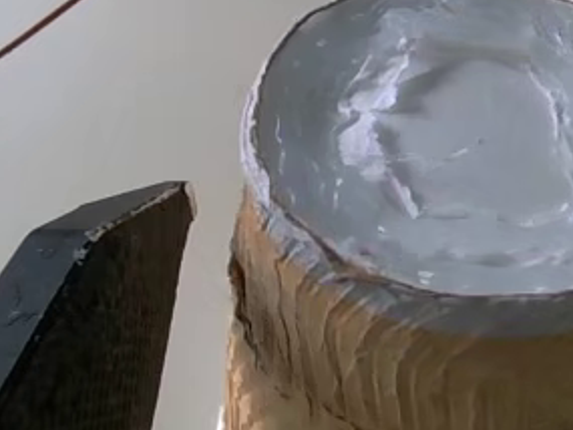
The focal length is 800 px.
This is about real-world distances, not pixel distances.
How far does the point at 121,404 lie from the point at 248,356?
0.017 meters

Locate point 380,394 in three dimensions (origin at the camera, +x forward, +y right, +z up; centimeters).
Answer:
(8.2, 1.0, -1.8)

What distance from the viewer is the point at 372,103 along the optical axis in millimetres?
91

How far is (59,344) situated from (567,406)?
52mm

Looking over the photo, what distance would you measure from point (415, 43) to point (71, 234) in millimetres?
47

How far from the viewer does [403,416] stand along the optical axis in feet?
0.274

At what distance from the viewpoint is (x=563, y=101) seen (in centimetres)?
9.1

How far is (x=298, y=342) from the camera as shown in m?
0.085

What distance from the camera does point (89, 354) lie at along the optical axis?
0.247ft

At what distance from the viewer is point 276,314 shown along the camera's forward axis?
0.086m

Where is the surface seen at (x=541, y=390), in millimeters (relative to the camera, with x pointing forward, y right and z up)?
(80, 26, -18)

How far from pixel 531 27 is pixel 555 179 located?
26mm

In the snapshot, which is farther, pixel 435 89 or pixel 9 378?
pixel 435 89

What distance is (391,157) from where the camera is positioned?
8.5cm

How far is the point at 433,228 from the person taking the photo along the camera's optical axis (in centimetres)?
7.8

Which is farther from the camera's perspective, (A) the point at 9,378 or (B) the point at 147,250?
(B) the point at 147,250

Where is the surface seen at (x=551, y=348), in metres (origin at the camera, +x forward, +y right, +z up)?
(0.076, 0.026, -0.013)

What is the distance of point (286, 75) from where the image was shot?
9.2cm
